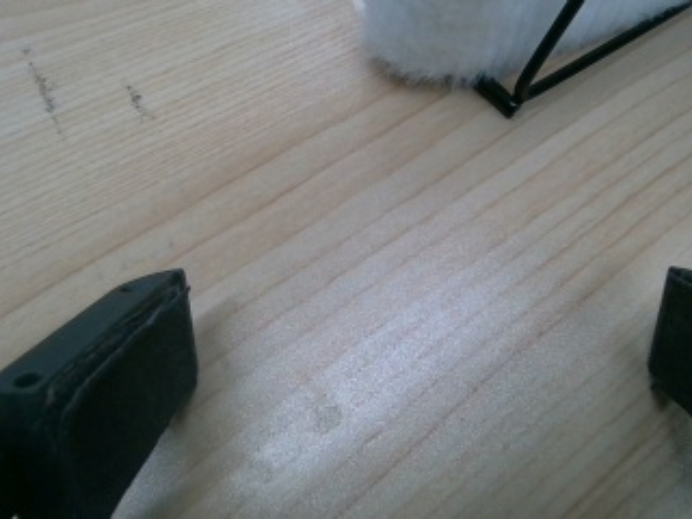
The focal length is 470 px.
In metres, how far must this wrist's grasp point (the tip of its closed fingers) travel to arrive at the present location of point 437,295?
0.009

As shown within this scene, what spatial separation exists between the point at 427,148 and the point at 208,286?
0.215ft

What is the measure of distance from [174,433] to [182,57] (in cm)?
10.8

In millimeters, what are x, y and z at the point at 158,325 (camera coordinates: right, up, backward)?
(-29, -10, -75)

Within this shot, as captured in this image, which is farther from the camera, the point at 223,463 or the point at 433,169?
the point at 433,169

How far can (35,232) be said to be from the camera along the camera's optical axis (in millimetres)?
120

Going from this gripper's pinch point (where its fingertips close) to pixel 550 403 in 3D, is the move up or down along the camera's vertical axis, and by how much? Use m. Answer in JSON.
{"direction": "down", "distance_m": 0.022}

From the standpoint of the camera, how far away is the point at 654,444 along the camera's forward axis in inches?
3.49

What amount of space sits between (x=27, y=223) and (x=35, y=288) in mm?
19

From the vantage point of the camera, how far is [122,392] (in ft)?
0.219

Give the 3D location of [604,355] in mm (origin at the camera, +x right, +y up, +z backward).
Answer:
(55, -21, -97)

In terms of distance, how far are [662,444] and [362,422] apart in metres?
0.060

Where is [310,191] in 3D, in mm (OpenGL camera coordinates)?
(-9, 17, -120)

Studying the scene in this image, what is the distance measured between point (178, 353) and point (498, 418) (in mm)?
62

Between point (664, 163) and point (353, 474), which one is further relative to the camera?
point (664, 163)

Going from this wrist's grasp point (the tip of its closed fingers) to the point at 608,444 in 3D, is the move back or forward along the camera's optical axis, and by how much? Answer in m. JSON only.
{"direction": "back", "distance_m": 0.023}

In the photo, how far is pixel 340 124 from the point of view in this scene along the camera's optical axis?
5.08 inches

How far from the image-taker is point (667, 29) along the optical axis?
13.8 centimetres

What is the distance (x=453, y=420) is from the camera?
0.094m

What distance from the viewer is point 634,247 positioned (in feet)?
0.352

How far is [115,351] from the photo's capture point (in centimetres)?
6.6

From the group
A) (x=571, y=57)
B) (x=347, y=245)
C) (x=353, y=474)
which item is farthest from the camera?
(x=571, y=57)

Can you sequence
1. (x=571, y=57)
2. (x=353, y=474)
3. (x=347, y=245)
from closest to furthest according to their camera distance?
1. (x=353, y=474)
2. (x=347, y=245)
3. (x=571, y=57)

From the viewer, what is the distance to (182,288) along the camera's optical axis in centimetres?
8.4

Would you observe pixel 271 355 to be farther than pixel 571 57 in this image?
No

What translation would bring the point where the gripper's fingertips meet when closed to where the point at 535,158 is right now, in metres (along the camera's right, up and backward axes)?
(0.033, 0.034, -0.007)

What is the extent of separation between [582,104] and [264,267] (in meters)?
0.097
